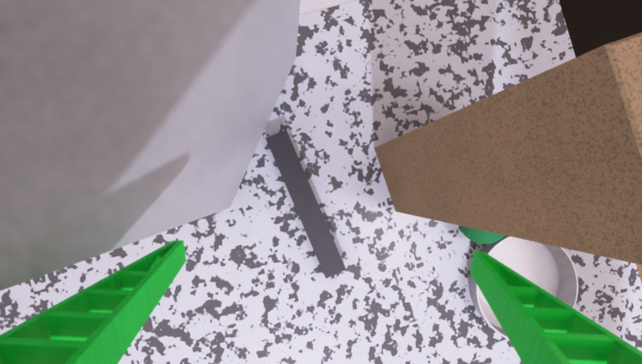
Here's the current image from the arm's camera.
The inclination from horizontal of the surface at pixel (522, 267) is 0°.
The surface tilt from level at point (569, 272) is 82°.
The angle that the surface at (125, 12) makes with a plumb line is 0°.
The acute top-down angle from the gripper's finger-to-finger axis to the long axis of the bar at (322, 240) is 65°.
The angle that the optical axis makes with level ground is 84°.
